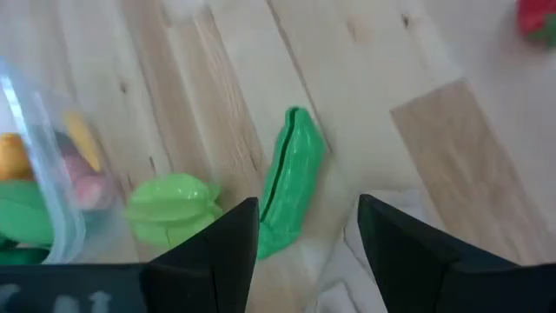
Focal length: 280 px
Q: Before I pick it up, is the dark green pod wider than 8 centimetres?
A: No.
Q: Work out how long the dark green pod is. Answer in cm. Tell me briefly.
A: Roughly 8.7 centimetres.
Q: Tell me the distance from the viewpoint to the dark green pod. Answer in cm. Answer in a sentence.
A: The dark green pod sits about 16.6 centimetres away.
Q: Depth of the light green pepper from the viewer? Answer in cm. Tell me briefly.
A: Roughly 17.5 centimetres from the viewpoint.
